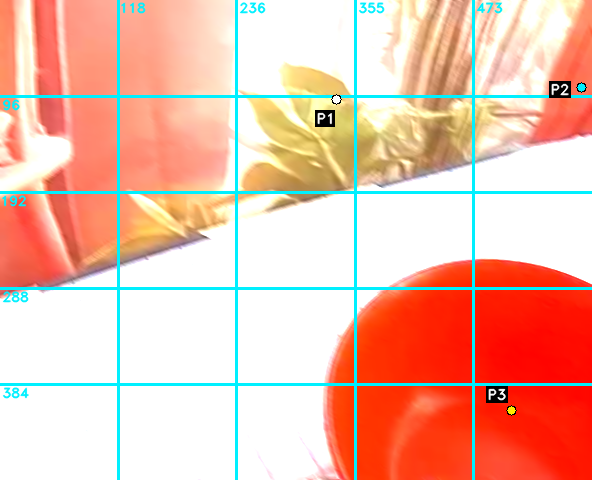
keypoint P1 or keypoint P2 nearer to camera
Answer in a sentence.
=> Measured from the camera, the closer of keypoint P1 and keypoint P2 is keypoint P1.
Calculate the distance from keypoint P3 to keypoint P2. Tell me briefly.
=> From keypoint P3 to keypoint P2 it is 45.3 cm.
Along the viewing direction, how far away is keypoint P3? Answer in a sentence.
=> The range from the camera to keypoint P3 is 20.3 cm.
